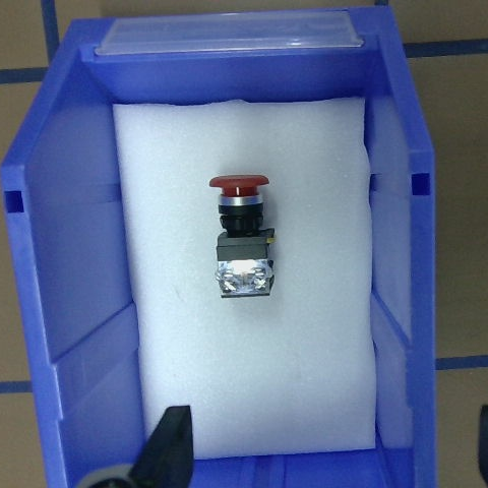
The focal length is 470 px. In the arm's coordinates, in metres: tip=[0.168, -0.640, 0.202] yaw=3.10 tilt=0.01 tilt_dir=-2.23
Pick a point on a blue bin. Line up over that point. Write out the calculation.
Blue bin: at (60, 180)
Spot straight below the gripper: (320, 301)
Error right in the picture ≈ -0.140 m
Error up in the picture ≈ 0.085 m
Picture right, in the arm's axes = (cos(yaw), sin(yaw)) = (cos(3.10), sin(3.10)) = (-0.999, 0.042)
Picture up, in the arm's axes = (-sin(yaw), cos(yaw)) = (-0.042, -0.999)
Move = error right · picture right + error up · picture up = -0.140 · (-0.999, 0.042) + 0.085 · (-0.042, -0.999) = (0.136, -0.091) m
Goal = tip + move = (0.168, -0.640) + (0.136, -0.091) = (0.304, -0.731) m
Distance to move = √(0.136² + (-0.091)²) = 0.164 m
Lined up to begin with (within 0.02 m)? 0.164 ≥ 0.02, so no
